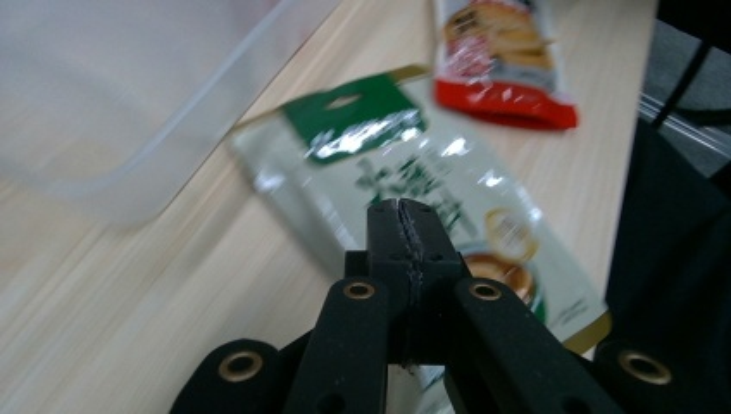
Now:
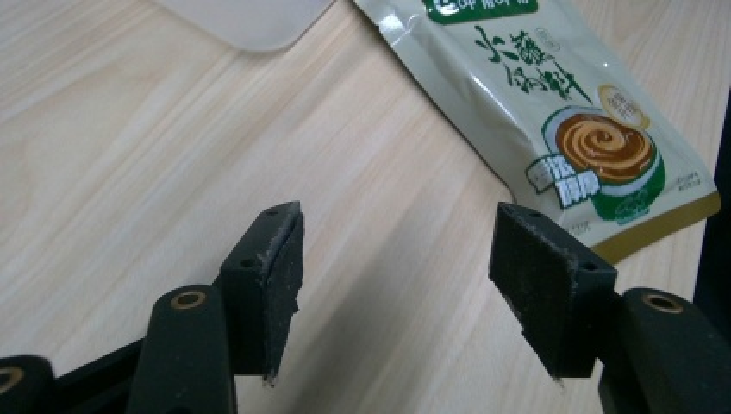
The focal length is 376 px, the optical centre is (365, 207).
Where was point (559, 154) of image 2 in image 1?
hidden
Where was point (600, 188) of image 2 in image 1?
hidden
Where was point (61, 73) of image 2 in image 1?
out of view
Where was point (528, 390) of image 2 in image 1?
out of view
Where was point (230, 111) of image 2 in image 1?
[95, 293]
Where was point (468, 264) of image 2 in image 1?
out of view
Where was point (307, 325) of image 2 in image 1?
out of view
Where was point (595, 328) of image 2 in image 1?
on the gripper
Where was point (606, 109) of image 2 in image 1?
[489, 243]
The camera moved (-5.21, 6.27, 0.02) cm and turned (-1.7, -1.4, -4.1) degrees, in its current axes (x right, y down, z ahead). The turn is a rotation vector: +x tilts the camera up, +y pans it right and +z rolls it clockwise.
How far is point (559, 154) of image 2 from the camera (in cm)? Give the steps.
Same point in image 1: hidden, so can't triangulate
Depth by eye ≈ 14.7 cm
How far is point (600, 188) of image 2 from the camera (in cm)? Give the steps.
Same point in image 1: hidden, so can't triangulate
Depth by eye ≈ 14.6 cm
